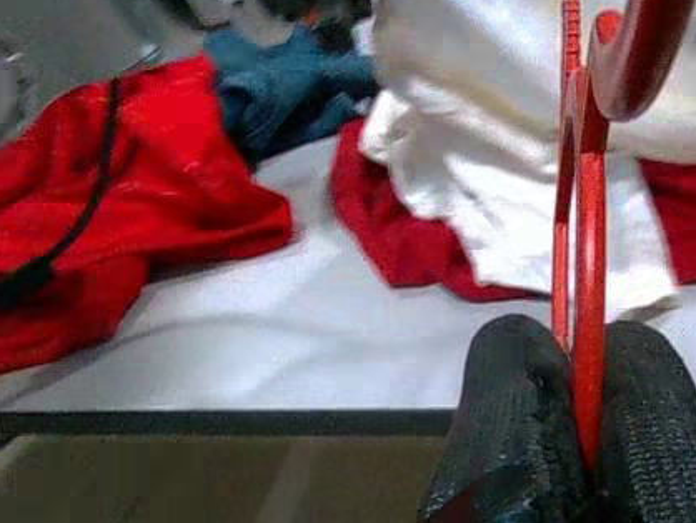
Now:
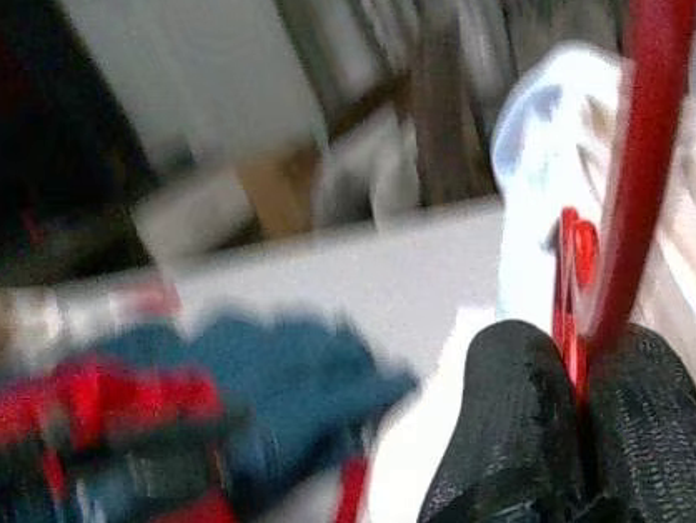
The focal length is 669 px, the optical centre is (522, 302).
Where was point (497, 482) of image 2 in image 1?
on the gripper
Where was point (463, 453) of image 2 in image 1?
on the gripper
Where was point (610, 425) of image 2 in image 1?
on the gripper
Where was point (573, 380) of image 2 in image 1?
on the gripper
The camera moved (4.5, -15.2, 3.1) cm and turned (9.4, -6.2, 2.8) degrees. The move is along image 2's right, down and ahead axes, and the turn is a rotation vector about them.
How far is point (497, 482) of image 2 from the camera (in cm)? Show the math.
In image 1: it moves with the camera, so can't triangulate
Depth by eye ~ 6.1 cm
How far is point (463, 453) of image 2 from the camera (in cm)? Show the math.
In image 1: it moves with the camera, so can't triangulate
Depth by eye ~ 6.6 cm
